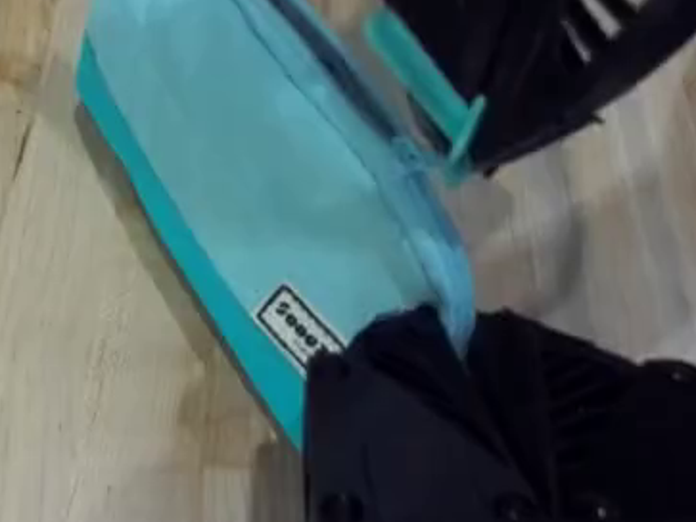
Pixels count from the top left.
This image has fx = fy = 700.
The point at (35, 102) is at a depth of 31.0 centimetres.
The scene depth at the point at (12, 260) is 27.3 centimetres.
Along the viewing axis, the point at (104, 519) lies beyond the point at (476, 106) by 7.7 centimetres.
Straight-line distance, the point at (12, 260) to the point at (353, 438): 19.6 centimetres.
